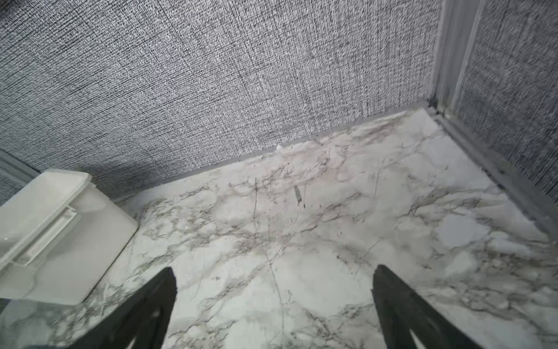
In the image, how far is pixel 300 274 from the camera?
300 millimetres

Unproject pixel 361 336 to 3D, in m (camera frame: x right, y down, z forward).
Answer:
(0.108, 0.188, 0.231)

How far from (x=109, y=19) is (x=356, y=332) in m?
0.632

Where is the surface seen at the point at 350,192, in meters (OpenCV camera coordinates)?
(0.144, 0.041, 0.356)

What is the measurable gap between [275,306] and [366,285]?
0.131 meters

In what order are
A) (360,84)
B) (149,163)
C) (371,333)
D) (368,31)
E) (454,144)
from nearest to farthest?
(371,333) < (454,144) < (368,31) < (360,84) < (149,163)

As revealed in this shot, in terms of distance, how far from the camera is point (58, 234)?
0.362 meters

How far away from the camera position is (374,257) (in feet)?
0.911

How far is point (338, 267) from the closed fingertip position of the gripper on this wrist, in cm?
23.3

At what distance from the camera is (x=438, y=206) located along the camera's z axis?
0.946ft

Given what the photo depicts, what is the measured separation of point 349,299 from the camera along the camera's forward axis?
25.8 cm

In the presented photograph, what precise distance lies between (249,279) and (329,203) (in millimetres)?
184

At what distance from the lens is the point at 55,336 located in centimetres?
39.7

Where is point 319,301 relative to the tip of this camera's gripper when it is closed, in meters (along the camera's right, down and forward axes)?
(0.068, 0.122, 0.174)

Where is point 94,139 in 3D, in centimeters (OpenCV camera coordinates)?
(-52.1, -7.8, 57.6)

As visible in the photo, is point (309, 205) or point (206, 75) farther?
point (206, 75)

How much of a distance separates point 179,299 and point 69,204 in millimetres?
279

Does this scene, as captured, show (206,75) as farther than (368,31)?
Yes

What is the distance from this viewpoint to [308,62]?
419mm

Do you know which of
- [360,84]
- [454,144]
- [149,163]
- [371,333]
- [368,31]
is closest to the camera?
[371,333]

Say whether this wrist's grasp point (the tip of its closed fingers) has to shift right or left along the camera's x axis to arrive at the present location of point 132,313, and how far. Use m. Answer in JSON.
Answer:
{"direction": "left", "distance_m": 0.047}

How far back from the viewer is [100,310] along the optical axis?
398 mm

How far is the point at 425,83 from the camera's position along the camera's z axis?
434mm

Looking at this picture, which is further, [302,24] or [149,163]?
[149,163]

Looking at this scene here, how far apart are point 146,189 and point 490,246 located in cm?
77.9

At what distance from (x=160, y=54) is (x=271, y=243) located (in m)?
0.432

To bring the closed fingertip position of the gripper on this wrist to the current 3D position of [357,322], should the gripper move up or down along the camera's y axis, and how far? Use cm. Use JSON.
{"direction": "down", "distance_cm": 12.8}
